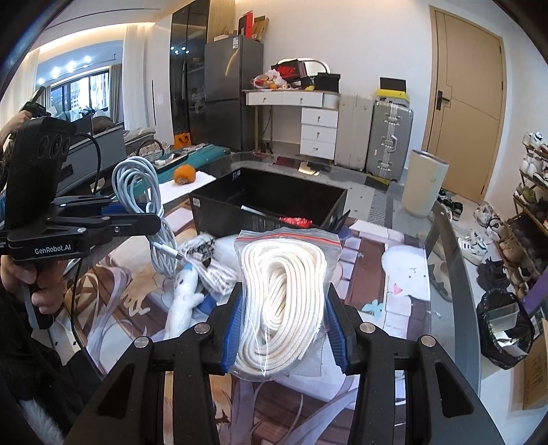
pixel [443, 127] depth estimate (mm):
1462
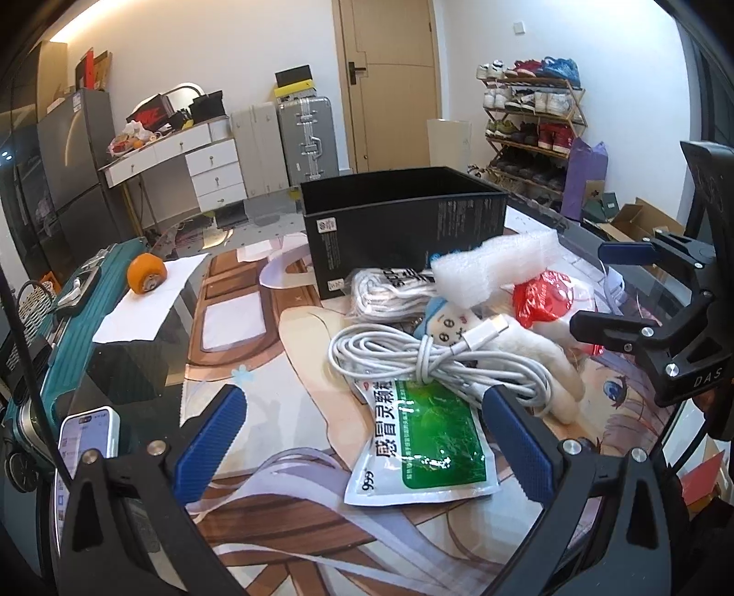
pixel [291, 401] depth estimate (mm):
156
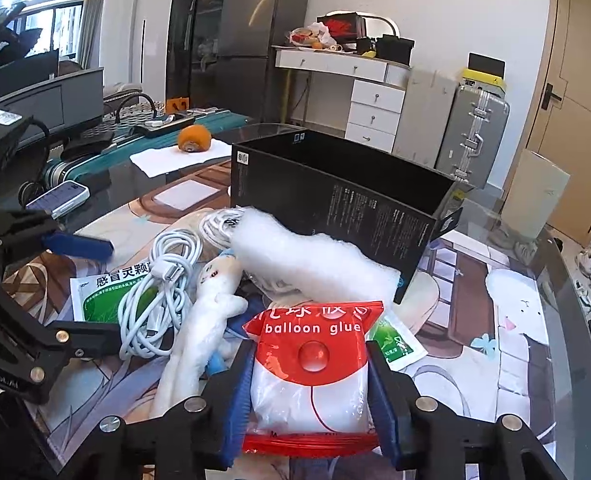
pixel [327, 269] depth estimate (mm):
150
